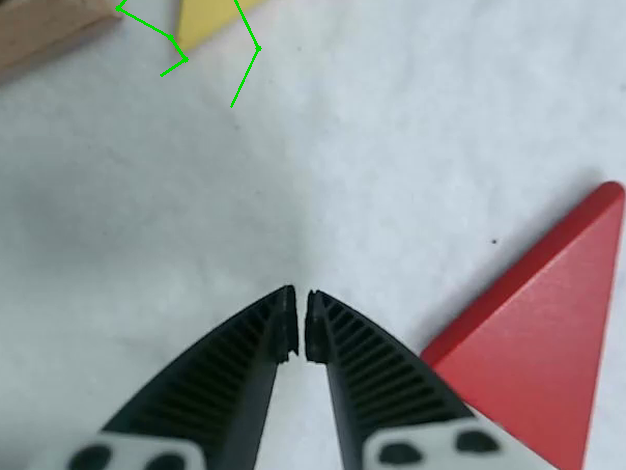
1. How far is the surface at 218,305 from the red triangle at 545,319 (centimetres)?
8.6
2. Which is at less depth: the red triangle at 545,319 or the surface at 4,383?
red triangle at 545,319
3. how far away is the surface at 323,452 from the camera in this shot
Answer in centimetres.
14.6
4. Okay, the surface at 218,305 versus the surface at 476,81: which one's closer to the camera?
surface at 476,81
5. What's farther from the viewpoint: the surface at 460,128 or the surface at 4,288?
surface at 4,288
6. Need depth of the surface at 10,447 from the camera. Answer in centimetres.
15.1
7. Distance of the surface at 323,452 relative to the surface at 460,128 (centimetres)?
10.5
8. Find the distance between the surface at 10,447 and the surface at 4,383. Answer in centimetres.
2.6
